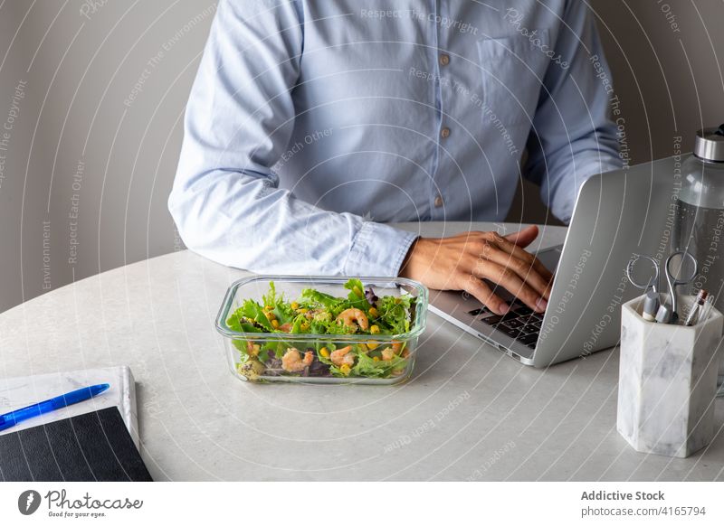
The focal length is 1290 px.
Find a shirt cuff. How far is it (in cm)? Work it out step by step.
Location: (377, 250)
Endpoints: (343, 269), (414, 233)
Span in the image = √((414 - 343)² + (269 - 233)²) = 80 px
True span ≈ 9.6 cm
Depth = focal length × true span / span in the image = 1290 × 9.6 / 80 = 154.8 cm
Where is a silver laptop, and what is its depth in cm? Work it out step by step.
Location: (582, 269)
Endpoints: (499, 349), (680, 172)
Span in the image = √((680 - 499)² + (349 - 172)²) = 253 px
True span ≈ 25.6 cm
Depth = focal length × true span / span in the image = 1290 × 25.6 / 253 = 130.5 cm
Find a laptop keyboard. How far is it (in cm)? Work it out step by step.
Location: (514, 323)
Endpoints: (470, 311), (539, 330)
Span in the image = √((539 - 470)² + (330 - 311)²) = 72 px
True span ≈ 7.9 cm
Depth = focal length × true span / span in the image = 1290 × 7.9 / 72 = 141.5 cm
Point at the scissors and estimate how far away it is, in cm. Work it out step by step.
Location: (670, 280)
Endpoints: (657, 260), (671, 323)
Span in the image = √((671 - 657)² + (323 - 260)²) = 65 px
True span ≈ 5.9 cm
Depth = focal length × true span / span in the image = 1290 × 5.9 / 65 = 117.1 cm
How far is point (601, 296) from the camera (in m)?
1.322
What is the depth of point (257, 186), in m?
1.635
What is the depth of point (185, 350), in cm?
137.7
